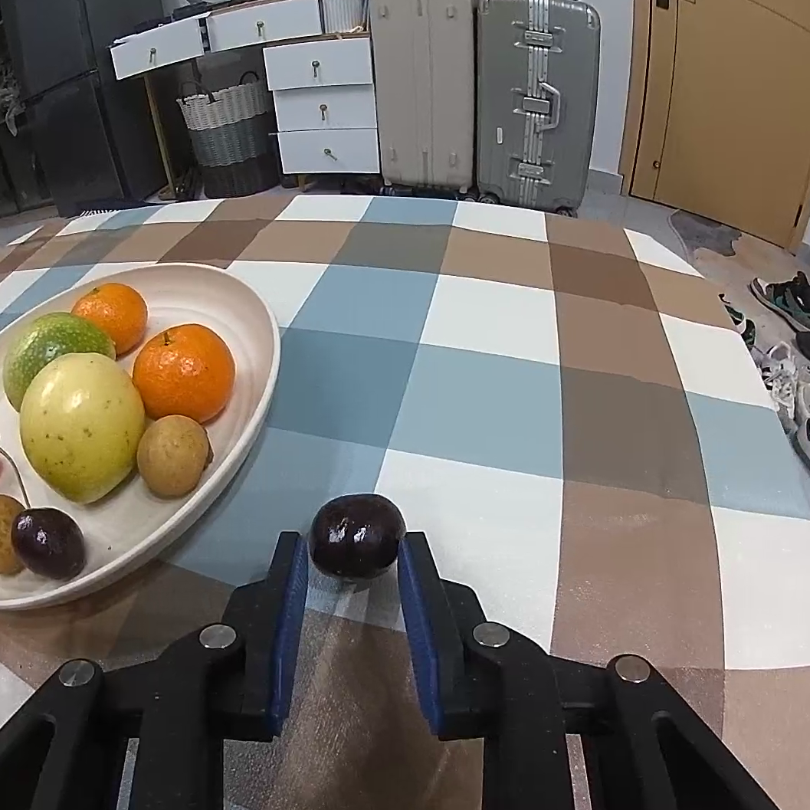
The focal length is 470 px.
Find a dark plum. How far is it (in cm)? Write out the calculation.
Position in the image: (355, 536)
Endpoints: (356, 493), (356, 578)
Apparent size = 578 - 493 = 85 px
True size ~ 2.4 cm
Depth = focal length * true size / apparent size = 470 * 2.4 / 85 = 13.3 cm
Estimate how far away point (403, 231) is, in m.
0.29
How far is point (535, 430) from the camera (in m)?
0.17
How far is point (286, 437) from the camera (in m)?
0.18
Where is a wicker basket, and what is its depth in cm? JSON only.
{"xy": [225, 126], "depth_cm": 138.3}
